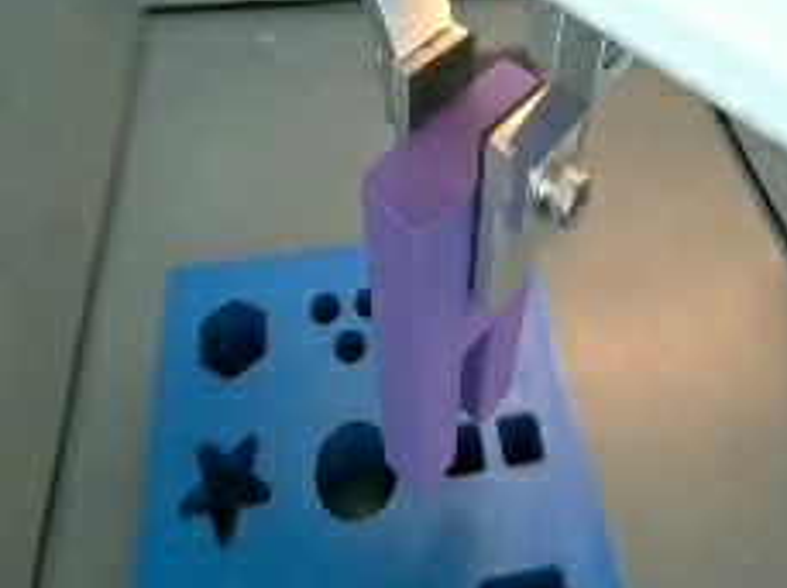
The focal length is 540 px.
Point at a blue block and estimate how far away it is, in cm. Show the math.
Position in the image: (503, 582)
Endpoints: (142, 515), (599, 515)
Apparent size = 599 - 142 = 457 px
Actual size ≈ 22.7 cm
Distance from the camera = focal length × actual size / apparent size = 540 × 22.7 / 457 = 26.8 cm
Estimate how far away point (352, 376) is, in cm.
30.2
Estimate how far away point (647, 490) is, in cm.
33.4
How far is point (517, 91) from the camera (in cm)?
14.5
